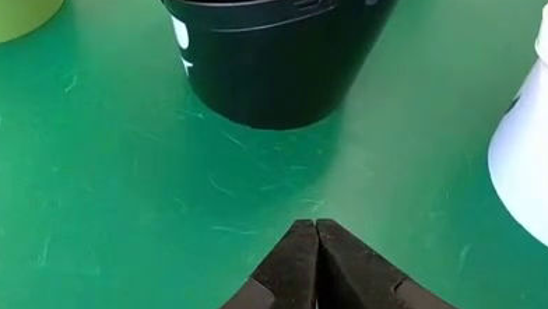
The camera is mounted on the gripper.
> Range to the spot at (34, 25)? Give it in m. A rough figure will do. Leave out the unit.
0.30
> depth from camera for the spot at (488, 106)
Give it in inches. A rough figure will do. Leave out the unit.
12
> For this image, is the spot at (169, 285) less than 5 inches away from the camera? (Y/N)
N.
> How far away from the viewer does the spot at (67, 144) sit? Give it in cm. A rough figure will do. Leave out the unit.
25
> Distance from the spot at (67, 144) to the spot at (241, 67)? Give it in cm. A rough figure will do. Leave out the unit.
11
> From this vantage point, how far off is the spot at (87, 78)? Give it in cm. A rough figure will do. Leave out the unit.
28
